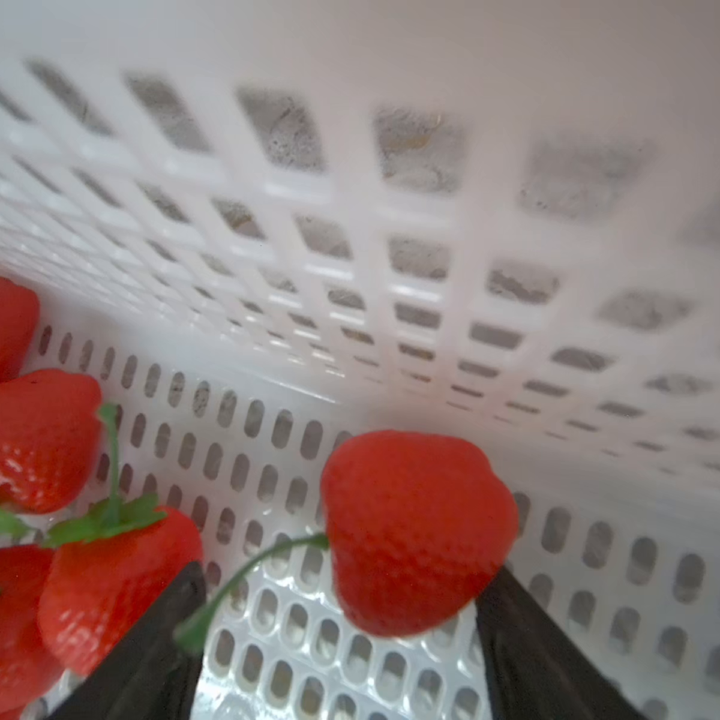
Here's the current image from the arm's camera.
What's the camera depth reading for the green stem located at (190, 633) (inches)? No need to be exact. 3 inches
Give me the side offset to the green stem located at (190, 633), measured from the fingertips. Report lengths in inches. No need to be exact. Left by 1 inch
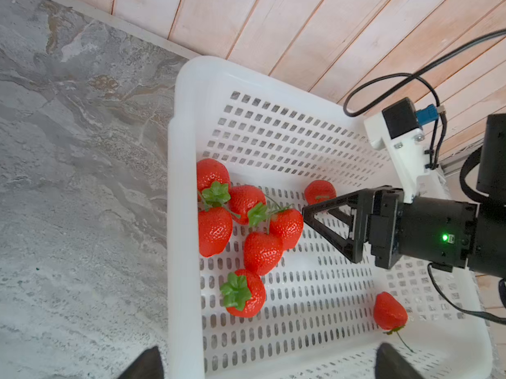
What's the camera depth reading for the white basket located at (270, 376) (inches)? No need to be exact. 10 inches
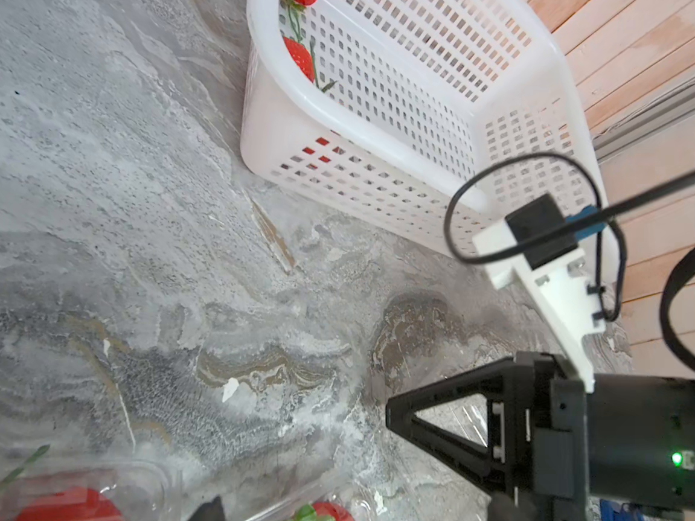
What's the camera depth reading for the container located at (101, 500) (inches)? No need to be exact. 6 inches
